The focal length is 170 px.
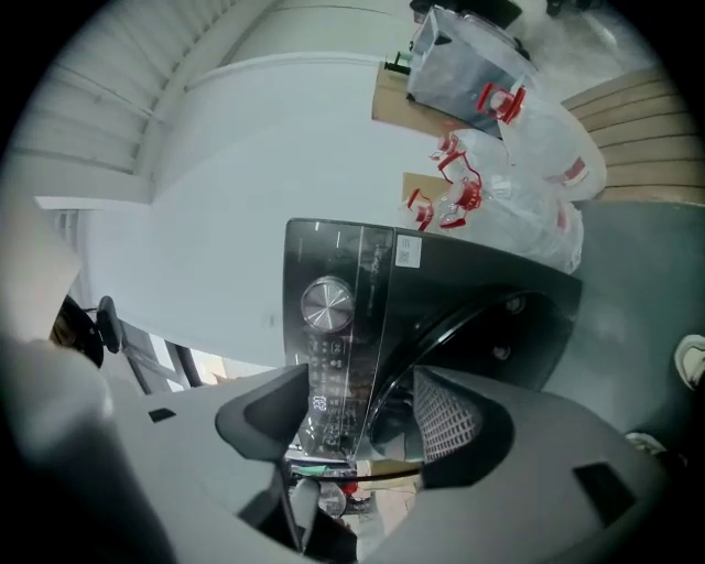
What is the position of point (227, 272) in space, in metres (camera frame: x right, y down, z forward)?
(-0.833, -0.077, 0.931)

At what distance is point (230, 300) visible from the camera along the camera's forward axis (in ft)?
3.19

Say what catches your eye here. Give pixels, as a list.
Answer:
- dial (327, 305)

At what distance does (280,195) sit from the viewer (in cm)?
87.3

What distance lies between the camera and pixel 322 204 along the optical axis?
912mm

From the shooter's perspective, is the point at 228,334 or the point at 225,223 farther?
the point at 228,334

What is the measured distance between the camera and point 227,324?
1004 mm

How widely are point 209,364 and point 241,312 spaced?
122.3 cm

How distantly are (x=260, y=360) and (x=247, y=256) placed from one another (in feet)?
2.50

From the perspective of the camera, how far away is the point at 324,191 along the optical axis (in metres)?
0.90

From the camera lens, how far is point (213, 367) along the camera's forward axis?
144.4 centimetres

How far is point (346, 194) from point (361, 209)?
13.0cm

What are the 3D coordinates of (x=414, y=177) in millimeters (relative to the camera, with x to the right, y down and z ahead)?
(367, -653, 884)

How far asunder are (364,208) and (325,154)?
0.41 metres

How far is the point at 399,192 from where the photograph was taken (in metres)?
0.94

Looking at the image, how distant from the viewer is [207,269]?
2.979 ft

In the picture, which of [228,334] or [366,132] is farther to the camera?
[228,334]
